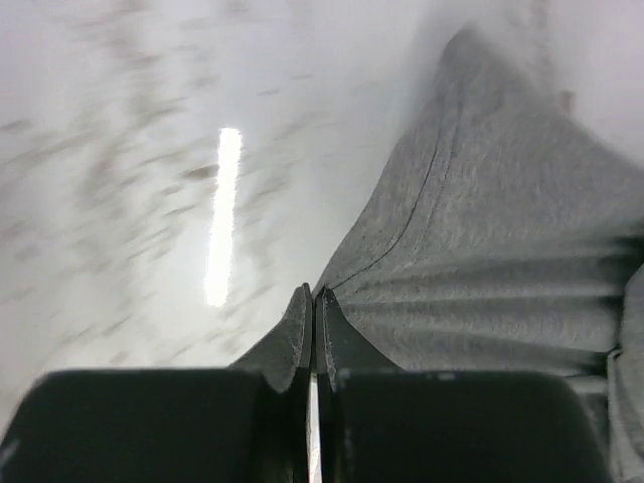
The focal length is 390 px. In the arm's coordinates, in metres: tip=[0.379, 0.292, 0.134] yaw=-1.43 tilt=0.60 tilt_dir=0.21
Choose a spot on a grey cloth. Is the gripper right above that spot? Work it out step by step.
Grey cloth: pixel (490, 254)
Where the gripper would land: (325, 223)
Error right in the picture ≈ 0.110 m
Error up in the picture ≈ -0.018 m
Picture right, in the arm's axes = (cos(yaw), sin(yaw)) = (cos(-1.43), sin(-1.43)) = (0.140, -0.990)
Picture up, in the arm's axes = (-sin(yaw), cos(yaw)) = (0.990, 0.140)
Move = error right × picture right + error up × picture up = 0.110 × (0.140, -0.990) + (-0.018) × (0.990, 0.140) = (-0.002, -0.111) m
New position = tip + move = (0.379, 0.292) + (-0.002, -0.111) = (0.377, 0.181) m
Length of the move = √((-0.002)² + (-0.111)²) = 0.111 m
Lined up (within 0.02 m)? 0.111 ≥ 0.02, so no
